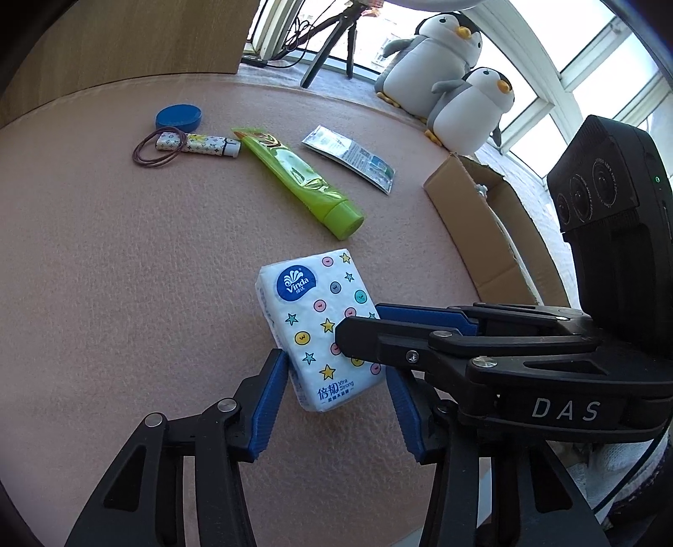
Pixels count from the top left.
(1) I'm trying to figure out if point (152, 283) or point (255, 94) is closer to the camera. Which? Tell me briefly.
Solution: Point (152, 283), it seems.
(2) Can you estimate how far point (213, 141) is from point (473, 191)? Give it in centimeters. Tell me briefly.
Solution: Looks like 26.6 cm.
(3) What is the true 3D distance from point (343, 367) to point (286, 493)? Give it in centimeters. Tell me briefly.
Solution: 8.8 cm
